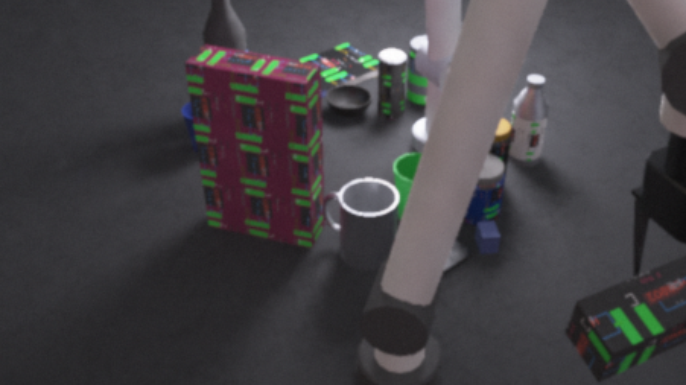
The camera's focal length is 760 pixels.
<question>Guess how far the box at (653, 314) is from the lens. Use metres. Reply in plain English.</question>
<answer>Relative to the camera, the box at (653, 314) sits at a depth of 0.79 m.</answer>
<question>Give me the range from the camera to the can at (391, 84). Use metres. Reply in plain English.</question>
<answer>The can at (391, 84) has a depth from the camera of 1.46 m.</answer>
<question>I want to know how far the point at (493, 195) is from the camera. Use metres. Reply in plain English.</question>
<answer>The distance between the lens and the point at (493, 195) is 1.21 m.</answer>
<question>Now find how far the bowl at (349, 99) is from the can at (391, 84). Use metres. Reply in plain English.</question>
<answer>The real-world distance between the can at (391, 84) and the bowl at (349, 99) is approximately 0.13 m.</answer>
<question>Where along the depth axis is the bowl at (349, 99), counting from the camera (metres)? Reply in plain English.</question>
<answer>The bowl at (349, 99) lies at roughly 1.56 m from the camera.</answer>
